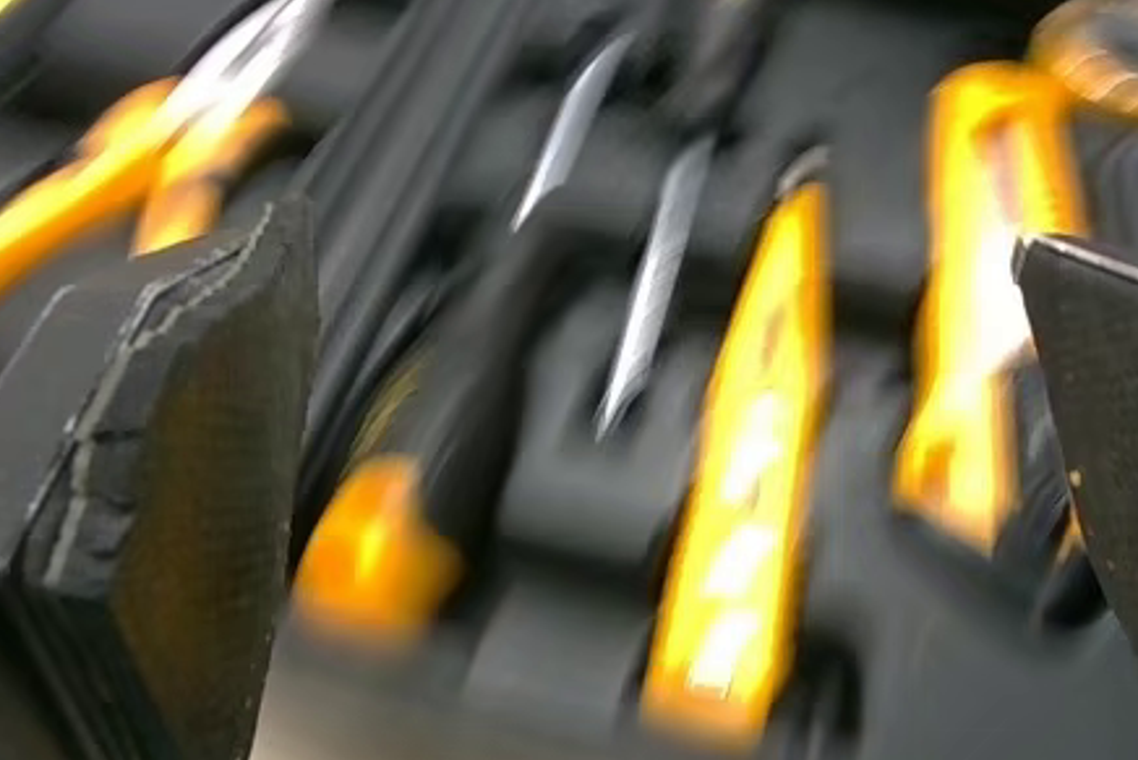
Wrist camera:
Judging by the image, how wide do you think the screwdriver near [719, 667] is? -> Looks like 0.8in.
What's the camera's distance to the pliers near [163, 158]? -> It's about 8.5in away.
